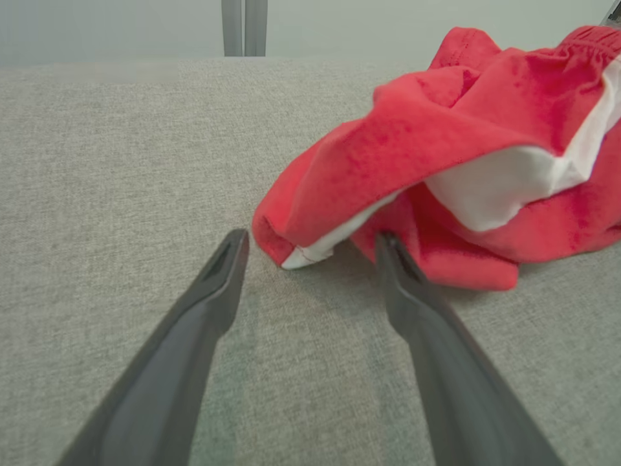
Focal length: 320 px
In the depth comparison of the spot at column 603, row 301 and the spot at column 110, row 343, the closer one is the spot at column 110, row 343.
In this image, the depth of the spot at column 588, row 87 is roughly sixteen centimetres.
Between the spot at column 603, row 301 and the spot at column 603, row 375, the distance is four centimetres.
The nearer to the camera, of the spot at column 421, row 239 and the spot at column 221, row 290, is the spot at column 221, row 290.
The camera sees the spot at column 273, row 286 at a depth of thirteen centimetres.
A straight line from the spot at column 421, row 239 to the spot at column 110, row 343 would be eleven centimetres long.
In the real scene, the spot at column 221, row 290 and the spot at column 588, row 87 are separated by twenty centimetres, point to point.
